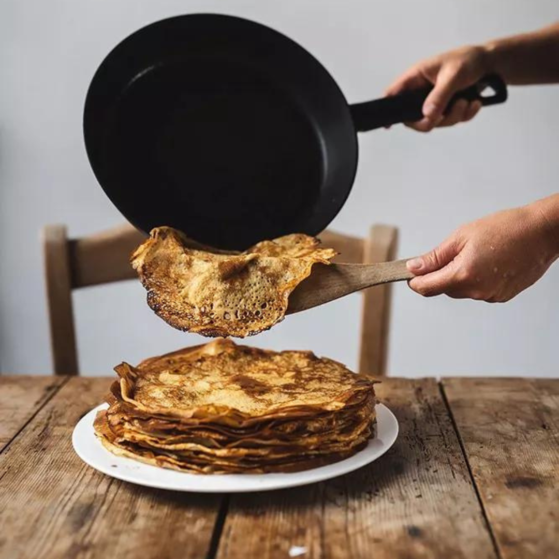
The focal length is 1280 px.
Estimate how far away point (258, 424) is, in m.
1.110
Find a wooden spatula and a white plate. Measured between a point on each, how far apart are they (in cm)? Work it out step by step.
Wooden spatula: pixel (343, 281), depth ≈ 119.7 cm
White plate: pixel (228, 480), depth ≈ 110.0 cm
Offset across the image ≈ 20.0 cm
Depth offset = 119.7 − 110.0 = 9.7 cm
Distance = √(offset across the image² + depth offset²) = √(20.0² + 9.7²) = 22.2 cm
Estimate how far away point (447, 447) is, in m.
1.222
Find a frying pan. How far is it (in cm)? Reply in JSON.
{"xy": [231, 131], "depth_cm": 132.2}
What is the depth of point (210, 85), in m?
1.320
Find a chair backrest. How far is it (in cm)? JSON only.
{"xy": [115, 266], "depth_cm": 157.1}
